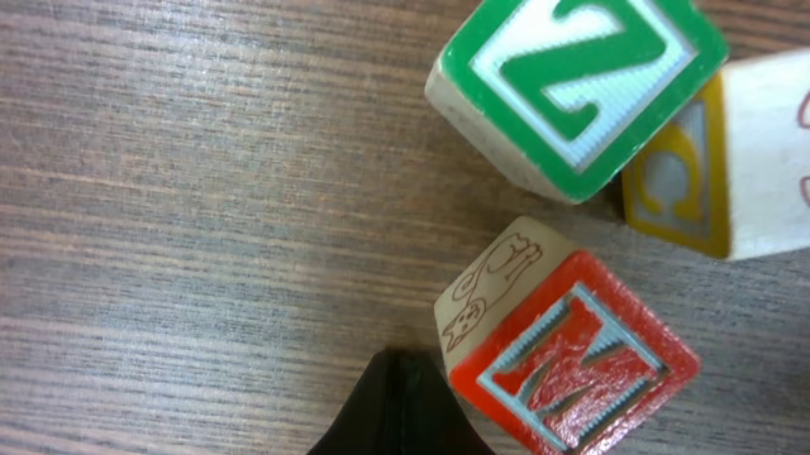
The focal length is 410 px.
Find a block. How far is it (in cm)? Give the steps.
Pixel: (566, 362)
Edge pixels: (487, 415), (620, 282)
Span in pixels = √((620 - 487)² + (415 - 282)²) = 188 px
Real span ≈ 3.1 cm
Depth = focal length · real span / span in pixels = 410 · 3.1 / 188 = 6.8 cm
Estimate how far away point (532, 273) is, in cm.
7.0
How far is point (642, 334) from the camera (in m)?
0.067
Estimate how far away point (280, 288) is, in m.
0.094
